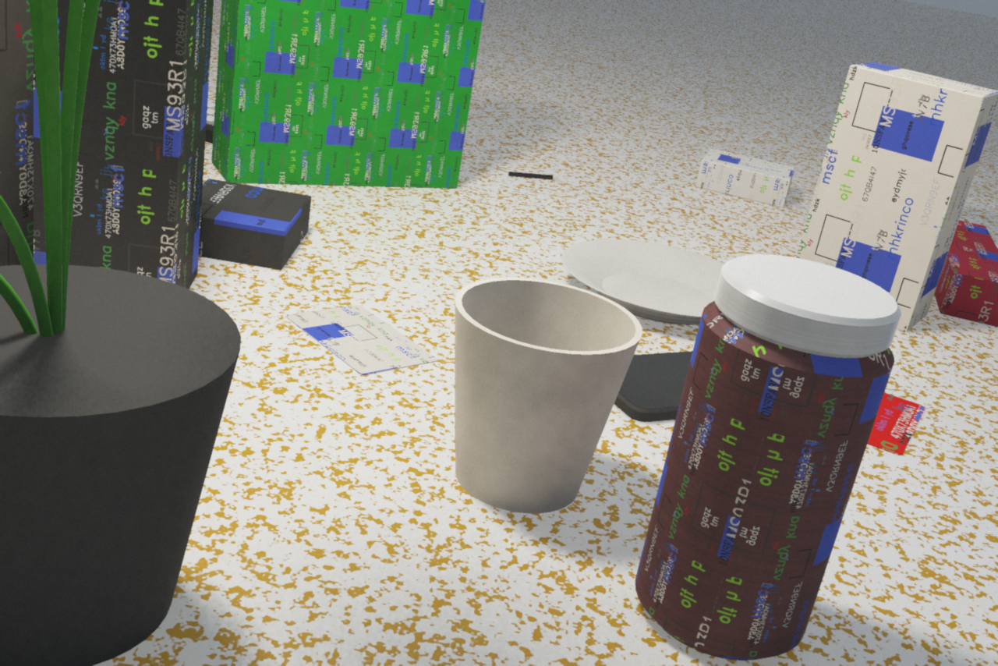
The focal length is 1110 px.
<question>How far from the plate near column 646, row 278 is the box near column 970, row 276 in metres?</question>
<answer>around 0.260 m</answer>
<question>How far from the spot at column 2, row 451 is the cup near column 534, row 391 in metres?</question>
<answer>around 0.223 m</answer>
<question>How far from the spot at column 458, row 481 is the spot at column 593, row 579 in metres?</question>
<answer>around 0.088 m</answer>
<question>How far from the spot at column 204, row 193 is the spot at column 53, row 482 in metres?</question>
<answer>around 0.471 m</answer>
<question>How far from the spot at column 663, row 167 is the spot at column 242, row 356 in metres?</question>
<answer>around 0.696 m</answer>
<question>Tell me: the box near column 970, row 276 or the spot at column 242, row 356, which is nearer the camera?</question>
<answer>the spot at column 242, row 356</answer>
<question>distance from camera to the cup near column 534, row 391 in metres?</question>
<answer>around 0.476 m</answer>
